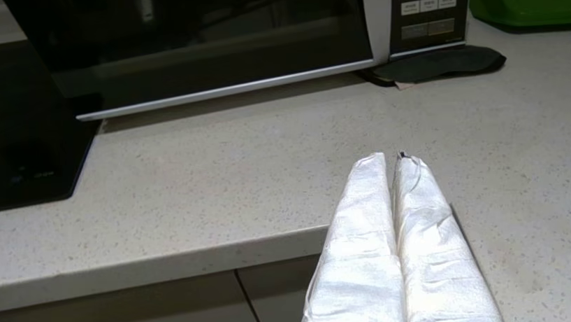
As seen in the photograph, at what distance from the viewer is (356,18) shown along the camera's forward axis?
1.631ft

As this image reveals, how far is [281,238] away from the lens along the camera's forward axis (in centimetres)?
40.0

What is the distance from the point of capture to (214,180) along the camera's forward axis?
0.477m

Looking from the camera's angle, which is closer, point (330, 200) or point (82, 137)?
point (330, 200)

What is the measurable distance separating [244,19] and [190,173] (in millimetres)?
172

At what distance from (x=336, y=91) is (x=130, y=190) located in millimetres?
260

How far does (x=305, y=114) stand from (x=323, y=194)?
13.7cm

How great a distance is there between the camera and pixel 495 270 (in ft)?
1.091

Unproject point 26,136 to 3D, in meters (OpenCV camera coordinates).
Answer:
(-0.323, -0.029, 0.610)

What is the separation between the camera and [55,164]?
546mm

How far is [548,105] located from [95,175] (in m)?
0.504

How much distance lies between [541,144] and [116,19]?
1.471 feet

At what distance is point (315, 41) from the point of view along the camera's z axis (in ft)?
1.676

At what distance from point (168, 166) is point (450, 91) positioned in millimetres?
331

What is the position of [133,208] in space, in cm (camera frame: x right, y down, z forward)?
(-15.2, 4.9, 47.1)

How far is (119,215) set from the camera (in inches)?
18.41

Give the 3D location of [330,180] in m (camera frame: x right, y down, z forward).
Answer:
(0.045, 0.020, 0.438)

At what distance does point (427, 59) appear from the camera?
527 millimetres

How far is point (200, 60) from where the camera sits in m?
0.517

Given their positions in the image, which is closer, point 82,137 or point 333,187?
point 333,187
